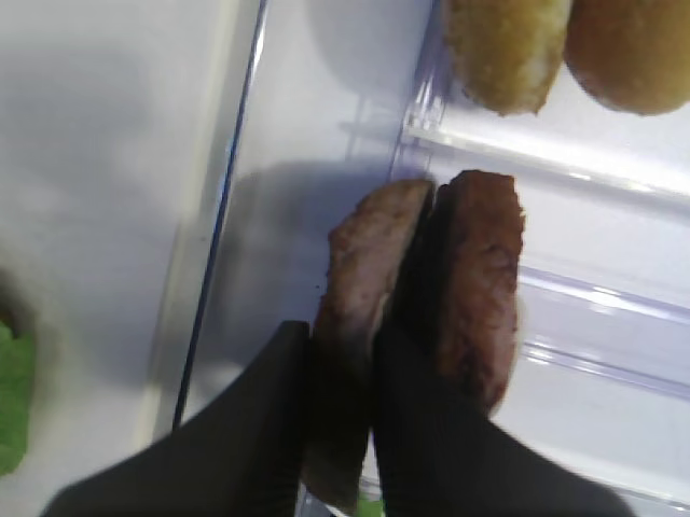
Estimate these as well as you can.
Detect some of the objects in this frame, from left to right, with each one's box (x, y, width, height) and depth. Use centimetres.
- green lettuce leaf: [0, 323, 36, 153]; 19.1 cm
- clear plastic tray: [391, 10, 299, 505]; 20.5 cm
- yellow brown potato: [443, 0, 128, 115]; 10.9 cm
- yellow brown potato: [566, 0, 124, 115]; 11.5 cm

